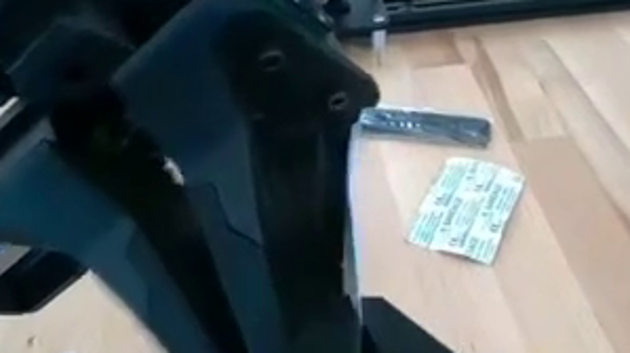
Relative to the camera, the printed packet at 467,210 sits at a depth of 45.1 centimetres.
The printed packet at 467,210 is approximately 5.5 centimetres in width.
